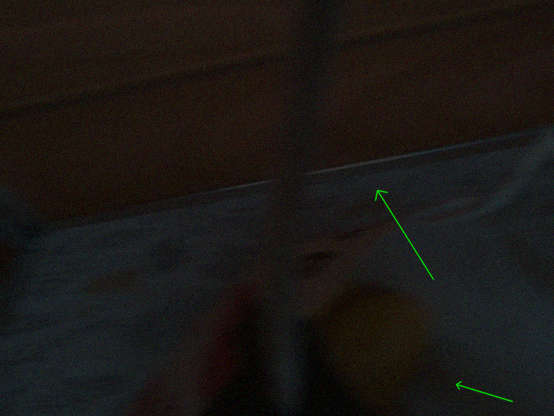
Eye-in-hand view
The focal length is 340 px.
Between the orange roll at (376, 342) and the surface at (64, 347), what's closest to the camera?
orange roll at (376, 342)
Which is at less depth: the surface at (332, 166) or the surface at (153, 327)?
surface at (153, 327)
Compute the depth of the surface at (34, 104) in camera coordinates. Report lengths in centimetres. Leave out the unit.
42
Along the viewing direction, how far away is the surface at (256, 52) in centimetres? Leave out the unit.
41
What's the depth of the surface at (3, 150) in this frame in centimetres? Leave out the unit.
46
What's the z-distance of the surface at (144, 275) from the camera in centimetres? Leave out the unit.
45
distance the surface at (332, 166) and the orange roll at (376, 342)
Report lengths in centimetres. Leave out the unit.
39
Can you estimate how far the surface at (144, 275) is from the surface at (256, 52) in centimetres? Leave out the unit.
32
